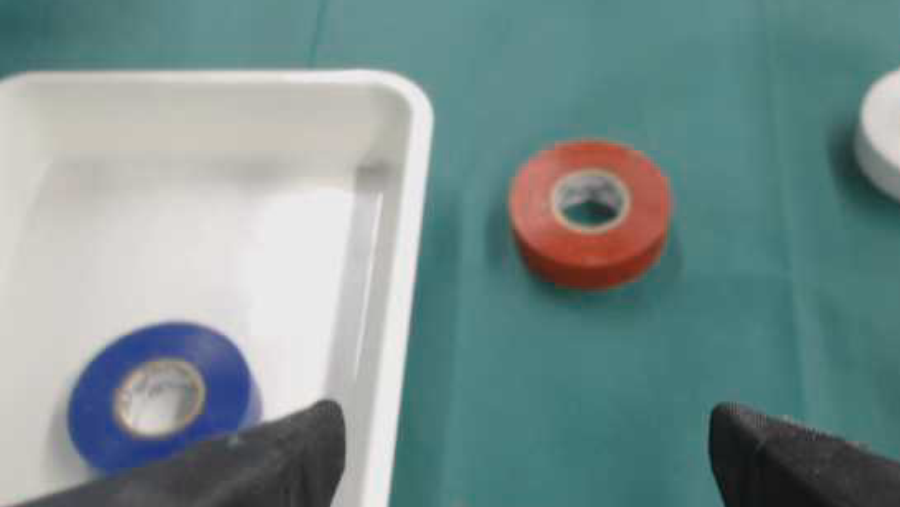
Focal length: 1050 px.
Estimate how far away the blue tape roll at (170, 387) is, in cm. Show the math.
Physical size ≈ 7.4 cm
Edges: (68, 425), (243, 359)
Size in pixels = √((243 - 68)² + (425 - 359)²) = 187 px
Distance from the camera = focal length × physical size / size in pixels = 1050 × 7.4 / 187 = 41.6 cm
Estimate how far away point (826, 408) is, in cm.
44.1
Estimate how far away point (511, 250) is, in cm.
49.0
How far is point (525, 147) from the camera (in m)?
0.521
